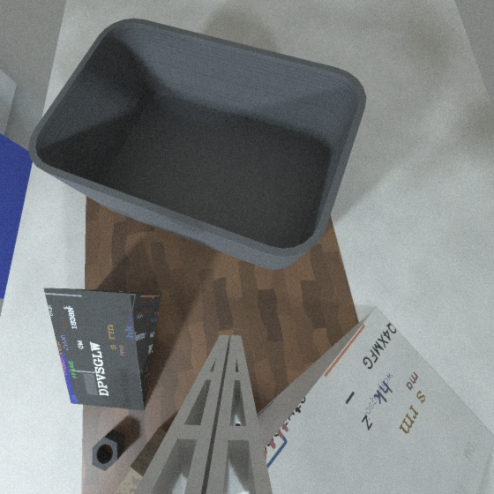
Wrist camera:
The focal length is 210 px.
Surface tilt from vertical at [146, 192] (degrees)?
90

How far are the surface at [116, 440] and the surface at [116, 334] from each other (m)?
0.085

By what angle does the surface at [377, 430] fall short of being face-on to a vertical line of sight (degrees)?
19

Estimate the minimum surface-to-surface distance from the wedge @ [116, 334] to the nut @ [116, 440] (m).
0.015

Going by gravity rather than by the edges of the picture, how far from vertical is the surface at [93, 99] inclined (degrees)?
0

